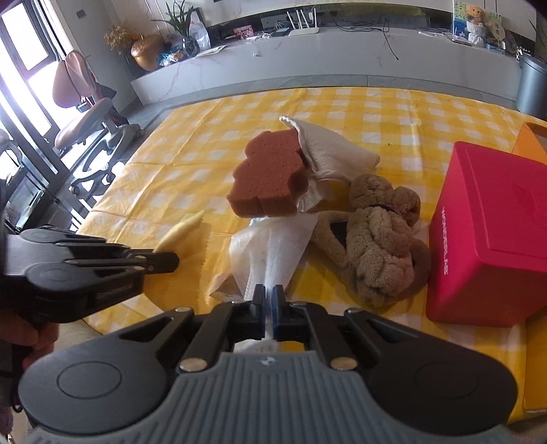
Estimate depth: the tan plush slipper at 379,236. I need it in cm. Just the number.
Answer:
20.1
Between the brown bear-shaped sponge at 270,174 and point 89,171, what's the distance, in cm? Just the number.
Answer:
177.1
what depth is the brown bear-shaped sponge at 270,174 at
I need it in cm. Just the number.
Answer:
25.2
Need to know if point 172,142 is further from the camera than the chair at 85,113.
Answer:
Nope.
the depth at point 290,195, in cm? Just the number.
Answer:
23.2
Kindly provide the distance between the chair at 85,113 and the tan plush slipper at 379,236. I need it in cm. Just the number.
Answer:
168.2
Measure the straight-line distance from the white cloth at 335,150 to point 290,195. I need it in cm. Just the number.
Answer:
8.3
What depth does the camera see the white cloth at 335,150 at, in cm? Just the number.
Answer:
26.4
